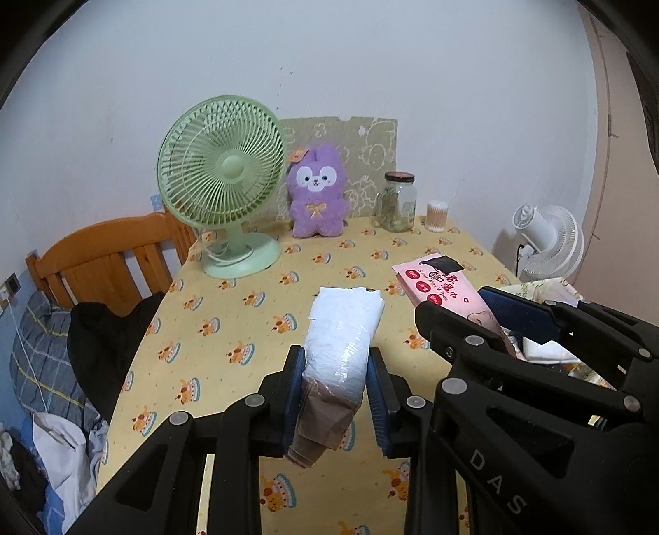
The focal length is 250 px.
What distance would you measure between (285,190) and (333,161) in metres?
0.150

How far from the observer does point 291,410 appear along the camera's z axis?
3.03 inches

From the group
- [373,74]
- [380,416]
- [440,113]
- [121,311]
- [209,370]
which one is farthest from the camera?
[121,311]

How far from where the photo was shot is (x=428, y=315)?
114mm

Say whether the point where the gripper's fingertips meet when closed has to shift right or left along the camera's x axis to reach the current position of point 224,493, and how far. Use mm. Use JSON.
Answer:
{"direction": "left", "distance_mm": 24}

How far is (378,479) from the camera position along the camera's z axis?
181 millimetres

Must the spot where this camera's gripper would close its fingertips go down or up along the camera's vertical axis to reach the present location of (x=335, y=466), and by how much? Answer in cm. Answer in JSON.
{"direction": "down", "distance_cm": 13.2}

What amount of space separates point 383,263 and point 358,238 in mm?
119

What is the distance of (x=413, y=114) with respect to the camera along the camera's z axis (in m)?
0.530

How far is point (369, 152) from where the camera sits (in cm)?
58.5

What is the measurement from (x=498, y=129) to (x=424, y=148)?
0.296 meters

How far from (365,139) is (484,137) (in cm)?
39.1

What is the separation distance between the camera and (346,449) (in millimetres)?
209

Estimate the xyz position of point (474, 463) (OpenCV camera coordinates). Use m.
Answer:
(0.030, 0.037, 0.038)

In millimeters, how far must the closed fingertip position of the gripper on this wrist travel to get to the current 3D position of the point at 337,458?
145

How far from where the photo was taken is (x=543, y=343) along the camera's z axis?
0.296 feet

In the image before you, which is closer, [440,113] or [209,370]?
[209,370]

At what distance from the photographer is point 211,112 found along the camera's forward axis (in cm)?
26.2

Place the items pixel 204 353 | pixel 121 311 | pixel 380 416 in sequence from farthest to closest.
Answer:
1. pixel 121 311
2. pixel 204 353
3. pixel 380 416

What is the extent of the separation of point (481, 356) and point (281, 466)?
21.7 cm

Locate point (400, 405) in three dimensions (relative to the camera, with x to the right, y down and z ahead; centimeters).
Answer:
(2.1, 3.7, 7.1)

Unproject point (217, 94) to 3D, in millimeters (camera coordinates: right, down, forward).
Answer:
(-277, -466, 433)

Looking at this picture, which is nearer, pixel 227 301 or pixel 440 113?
pixel 227 301

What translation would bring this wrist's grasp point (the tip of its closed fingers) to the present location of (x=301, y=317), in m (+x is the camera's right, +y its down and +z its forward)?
(-0.045, 0.009, 0.237)

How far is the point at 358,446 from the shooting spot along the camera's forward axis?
211 millimetres

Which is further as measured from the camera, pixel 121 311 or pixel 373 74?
pixel 121 311

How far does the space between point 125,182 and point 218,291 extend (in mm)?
490
